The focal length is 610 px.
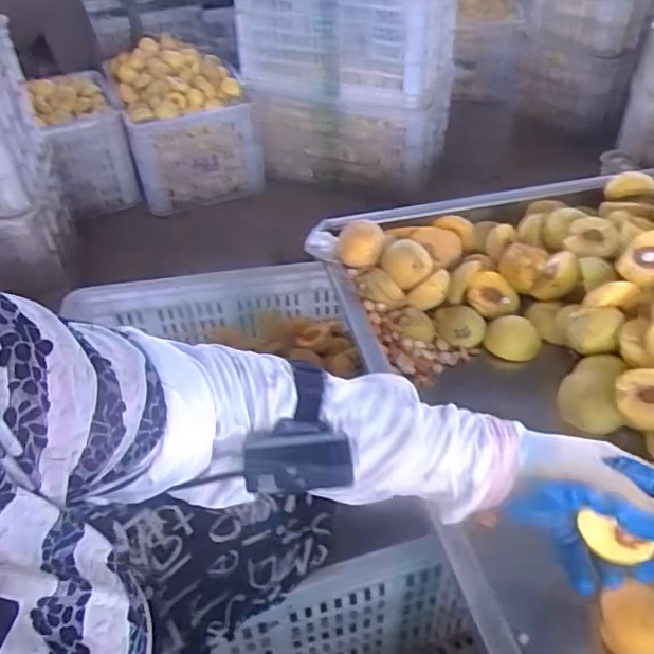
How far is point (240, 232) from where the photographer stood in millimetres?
1694

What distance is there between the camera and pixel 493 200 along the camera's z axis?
2.849 ft

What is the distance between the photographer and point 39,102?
162.8cm

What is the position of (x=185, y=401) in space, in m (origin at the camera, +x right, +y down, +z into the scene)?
(-0.084, 0.044, 0.361)

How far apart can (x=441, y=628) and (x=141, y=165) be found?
4.557ft

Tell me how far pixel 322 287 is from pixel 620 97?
1261mm

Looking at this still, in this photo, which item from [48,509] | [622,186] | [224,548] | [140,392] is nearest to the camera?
[48,509]

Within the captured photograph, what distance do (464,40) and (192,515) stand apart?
200.3 cm

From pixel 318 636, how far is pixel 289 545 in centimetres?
20.8

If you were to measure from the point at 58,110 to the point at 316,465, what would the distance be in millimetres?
1593

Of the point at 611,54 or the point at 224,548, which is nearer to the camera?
the point at 224,548

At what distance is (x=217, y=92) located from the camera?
1654 mm

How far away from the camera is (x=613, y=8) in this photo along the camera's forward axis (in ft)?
5.42

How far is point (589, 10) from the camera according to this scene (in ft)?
5.62

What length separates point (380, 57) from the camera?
1.50 m

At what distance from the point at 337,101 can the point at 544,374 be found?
108.8 centimetres

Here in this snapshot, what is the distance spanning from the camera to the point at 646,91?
3.888ft

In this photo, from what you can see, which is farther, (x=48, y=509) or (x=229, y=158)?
(x=229, y=158)

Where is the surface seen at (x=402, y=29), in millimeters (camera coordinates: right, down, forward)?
(179, -703, 1435)

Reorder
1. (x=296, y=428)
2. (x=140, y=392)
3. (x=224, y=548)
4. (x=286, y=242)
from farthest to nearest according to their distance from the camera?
(x=286, y=242) > (x=224, y=548) > (x=296, y=428) > (x=140, y=392)

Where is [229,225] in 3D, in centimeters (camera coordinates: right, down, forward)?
(-27.3, -28.1, 169.4)

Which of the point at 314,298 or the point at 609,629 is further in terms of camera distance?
the point at 314,298

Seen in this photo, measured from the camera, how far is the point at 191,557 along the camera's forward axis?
1.809ft
